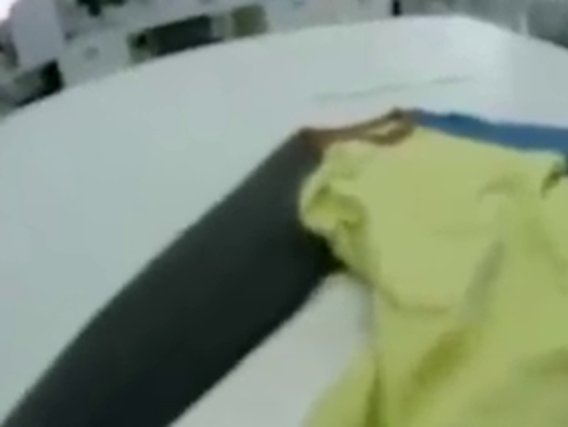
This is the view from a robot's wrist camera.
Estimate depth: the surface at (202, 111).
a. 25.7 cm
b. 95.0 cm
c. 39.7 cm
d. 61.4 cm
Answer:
d
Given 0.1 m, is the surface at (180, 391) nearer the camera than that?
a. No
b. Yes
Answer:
a
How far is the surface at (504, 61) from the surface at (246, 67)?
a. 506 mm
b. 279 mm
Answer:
a
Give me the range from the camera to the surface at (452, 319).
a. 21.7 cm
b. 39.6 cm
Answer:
a
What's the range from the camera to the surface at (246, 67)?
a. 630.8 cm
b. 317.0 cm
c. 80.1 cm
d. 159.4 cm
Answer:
c
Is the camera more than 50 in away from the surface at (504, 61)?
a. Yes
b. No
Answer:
b
